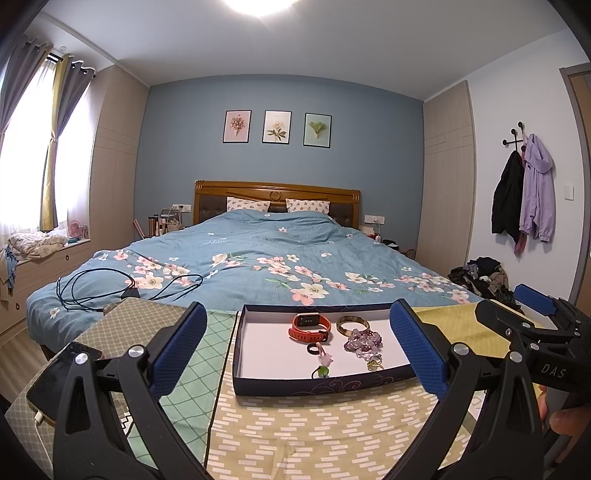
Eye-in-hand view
Quick one: depth of the surface at column 399, row 229? (Unit: m) Return JSON. -> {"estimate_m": 2.61}
distance camera the surface at column 327, row 319
(Unit: m) Return JSON. -> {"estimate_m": 0.38}
Do you think the surface at column 133, row 205 or the surface at column 246, row 232 is closer to the camera? Return JSON. -> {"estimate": "surface at column 246, row 232"}
Work out how far the surface at column 238, row 95 is from the camera's viewpoint. (Unit: m) Return JSON. -> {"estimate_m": 2.24}
